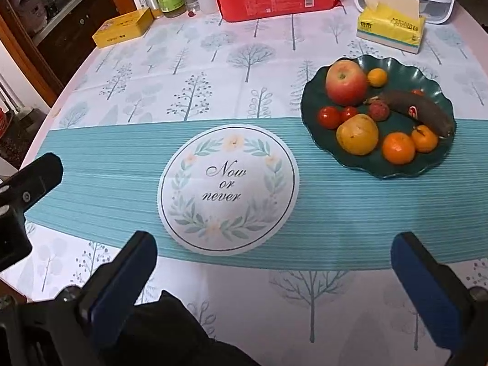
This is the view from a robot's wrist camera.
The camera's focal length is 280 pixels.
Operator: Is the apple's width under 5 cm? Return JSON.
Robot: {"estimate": false}
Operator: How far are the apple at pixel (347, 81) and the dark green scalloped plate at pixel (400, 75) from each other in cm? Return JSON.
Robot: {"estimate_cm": 12.7}
